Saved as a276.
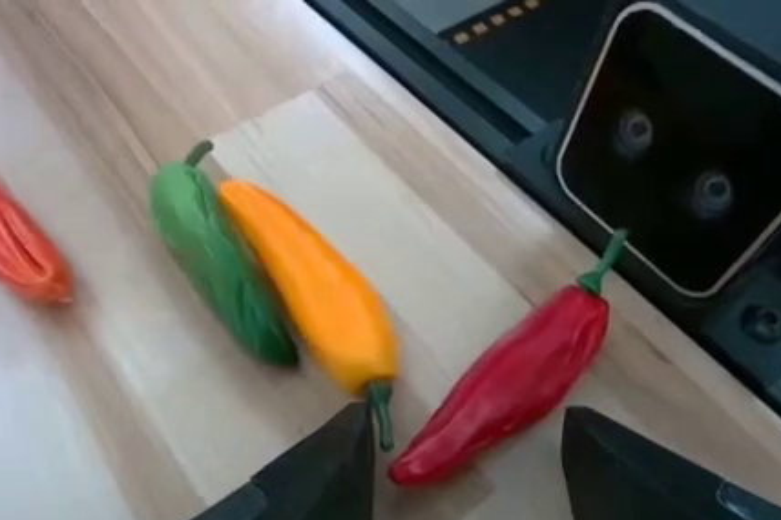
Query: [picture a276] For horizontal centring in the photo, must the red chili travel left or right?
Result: left
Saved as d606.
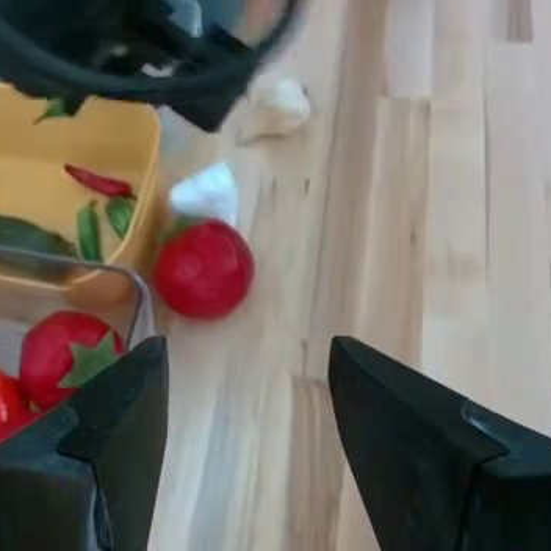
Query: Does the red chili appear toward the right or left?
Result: left
